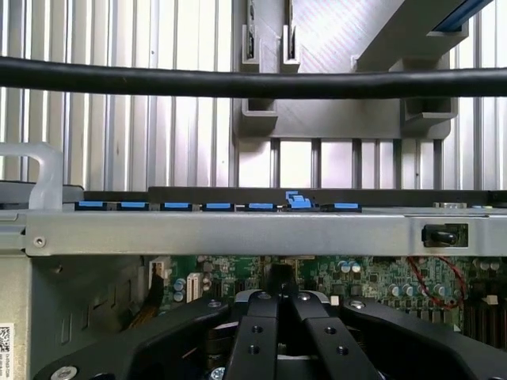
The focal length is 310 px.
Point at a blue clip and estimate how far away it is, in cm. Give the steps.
Location: (298, 201)
Opposite edges: (287, 199), (308, 199)
Apparent size = 308 − 287 = 21 px
Physical size ≈ 1.1 cm
Depth = focal length × physical size / apparent size = 310 × 1.1 / 21 = 16.2 cm
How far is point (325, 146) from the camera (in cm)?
30.0
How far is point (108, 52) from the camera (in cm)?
29.7
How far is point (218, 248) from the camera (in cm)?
12.5
